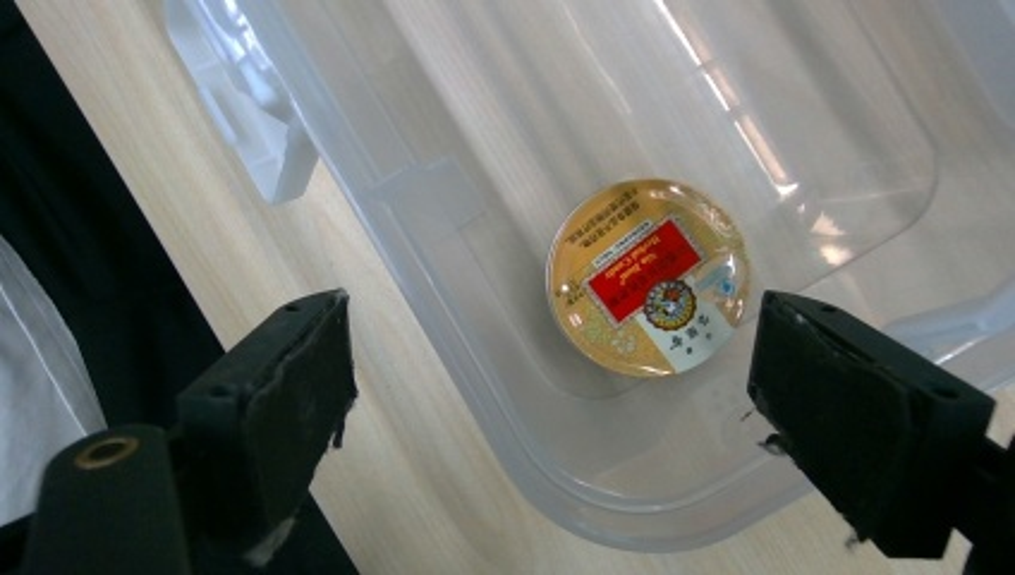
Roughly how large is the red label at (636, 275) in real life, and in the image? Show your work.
True size ≈ 3.7 cm
Opposite edges: (601, 303), (686, 238)
Size in pixels = √((686 − 601)² + (303 − 238)²) = 107 px
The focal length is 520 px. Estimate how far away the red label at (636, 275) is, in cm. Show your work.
Distance from the camera = focal length × true size ÷ size in pixels = 520 × 3.7 ÷ 107 = 18.0 cm
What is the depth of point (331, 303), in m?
0.09
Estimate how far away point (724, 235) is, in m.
0.18
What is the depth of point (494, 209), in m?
0.21
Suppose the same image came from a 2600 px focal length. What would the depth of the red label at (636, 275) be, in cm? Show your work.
Distance from the camera = focal length × true size ÷ size in pixels = 2600 × 3.7 ÷ 107 = 89.9 cm
